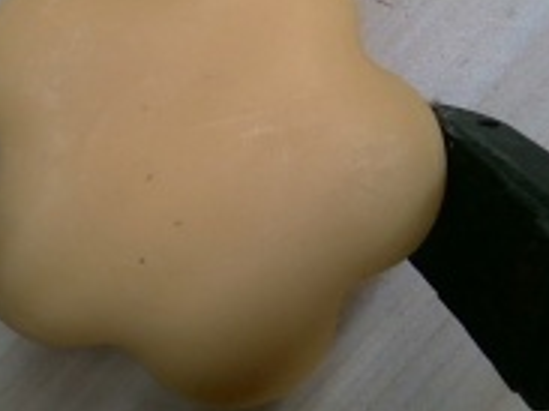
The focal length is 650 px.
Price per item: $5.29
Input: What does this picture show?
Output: A close-up of a smooth, yellow-orange, flower-shaped object on a pale, wood-like surface, with a dark gripper finger at the right edge.
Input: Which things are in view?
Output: A yellow-orange flower-shaped object, a dark gripper finger and a pale surface.
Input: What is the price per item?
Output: $5.29
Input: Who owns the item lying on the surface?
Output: Can't tell from the photo.
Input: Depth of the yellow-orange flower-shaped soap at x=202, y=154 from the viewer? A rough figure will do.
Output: About 7 cm.
